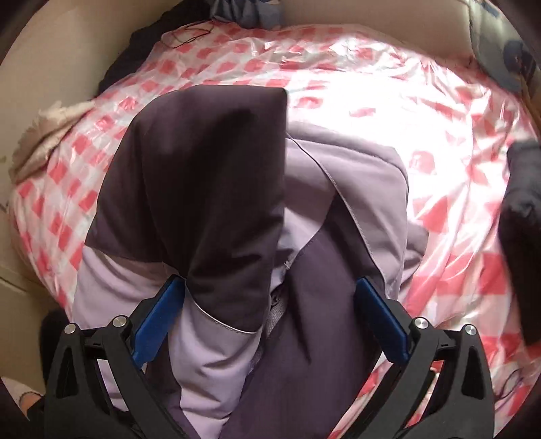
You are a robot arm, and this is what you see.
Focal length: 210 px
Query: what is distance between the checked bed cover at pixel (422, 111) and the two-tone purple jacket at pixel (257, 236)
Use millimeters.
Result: Around 485 mm.
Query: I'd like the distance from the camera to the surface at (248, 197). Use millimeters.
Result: Around 89 mm.
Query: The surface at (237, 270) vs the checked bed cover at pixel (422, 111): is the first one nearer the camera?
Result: Yep.
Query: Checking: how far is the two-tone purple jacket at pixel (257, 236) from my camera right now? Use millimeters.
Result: Around 93 mm.
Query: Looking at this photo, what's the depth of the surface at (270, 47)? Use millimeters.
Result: Around 537 mm.
